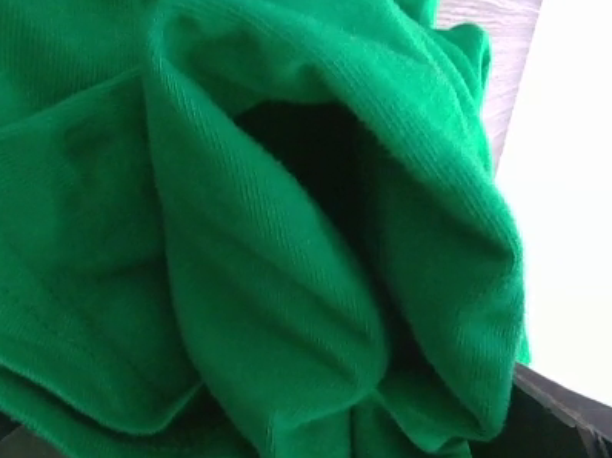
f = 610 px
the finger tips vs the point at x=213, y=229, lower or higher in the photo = Lower.
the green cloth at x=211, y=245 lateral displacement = 10 millimetres to the left.
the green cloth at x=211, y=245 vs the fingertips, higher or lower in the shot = Higher.
